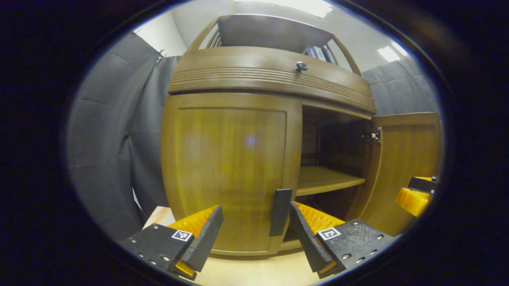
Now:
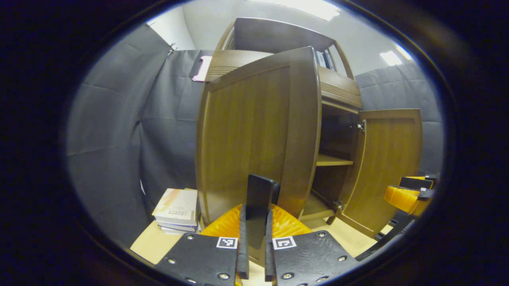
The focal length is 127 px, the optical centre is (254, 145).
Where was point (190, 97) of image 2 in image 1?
hidden
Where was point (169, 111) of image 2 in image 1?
[156, 123]
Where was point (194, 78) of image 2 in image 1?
hidden
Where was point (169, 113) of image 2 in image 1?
[156, 125]
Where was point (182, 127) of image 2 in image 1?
hidden
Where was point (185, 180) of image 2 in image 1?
hidden
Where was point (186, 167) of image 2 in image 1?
hidden
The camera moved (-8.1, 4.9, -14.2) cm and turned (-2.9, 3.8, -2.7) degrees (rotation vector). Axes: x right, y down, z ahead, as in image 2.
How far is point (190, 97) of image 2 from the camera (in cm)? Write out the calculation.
Match in image 1: hidden, so can't triangulate
Depth ≈ 83.3 cm
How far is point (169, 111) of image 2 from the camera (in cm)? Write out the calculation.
Match in image 1: (156, 123)
Lens distortion: too large to triangulate
Depth ≈ 76.5 cm
